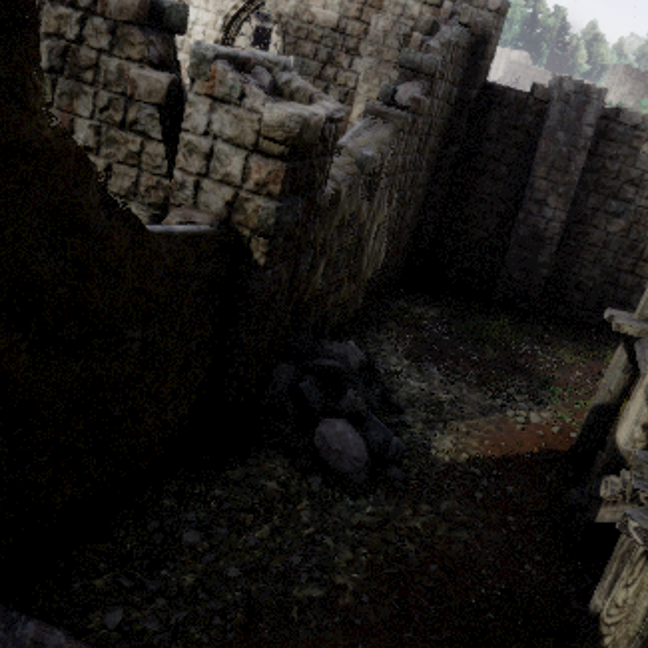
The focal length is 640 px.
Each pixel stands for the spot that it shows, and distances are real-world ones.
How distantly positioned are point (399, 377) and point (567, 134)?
28.4 ft

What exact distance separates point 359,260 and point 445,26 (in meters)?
5.89

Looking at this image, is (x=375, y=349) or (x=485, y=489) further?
(x=375, y=349)

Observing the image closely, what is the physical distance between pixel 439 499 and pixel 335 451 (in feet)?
5.01

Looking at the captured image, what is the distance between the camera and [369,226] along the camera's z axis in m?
12.3

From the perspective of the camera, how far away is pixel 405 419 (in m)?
10.4

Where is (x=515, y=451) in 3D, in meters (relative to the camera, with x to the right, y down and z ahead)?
(3.12, 2.04, 10.06)

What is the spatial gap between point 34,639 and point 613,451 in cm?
610

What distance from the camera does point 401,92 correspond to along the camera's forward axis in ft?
41.3

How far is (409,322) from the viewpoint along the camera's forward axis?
46.7 feet

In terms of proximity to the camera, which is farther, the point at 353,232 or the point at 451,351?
the point at 451,351

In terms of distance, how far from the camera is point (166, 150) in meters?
8.09

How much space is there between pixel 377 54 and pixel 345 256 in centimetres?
711

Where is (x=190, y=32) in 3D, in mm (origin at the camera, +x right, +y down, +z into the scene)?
(-3544, -8049, 17872)

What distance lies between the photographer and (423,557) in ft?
24.5

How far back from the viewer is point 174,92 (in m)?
7.88

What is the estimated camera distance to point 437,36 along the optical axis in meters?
13.2

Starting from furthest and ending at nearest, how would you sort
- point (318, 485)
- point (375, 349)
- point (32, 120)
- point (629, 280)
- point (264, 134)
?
point (629, 280) > point (375, 349) > point (318, 485) > point (264, 134) > point (32, 120)

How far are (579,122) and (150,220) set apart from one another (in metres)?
12.0

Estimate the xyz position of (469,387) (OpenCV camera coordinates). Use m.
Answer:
(2.83, 1.20, 12.01)

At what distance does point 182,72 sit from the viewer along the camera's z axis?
60.1 feet

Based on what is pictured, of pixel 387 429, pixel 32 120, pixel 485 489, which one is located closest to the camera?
pixel 32 120

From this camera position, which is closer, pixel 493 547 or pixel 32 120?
pixel 32 120
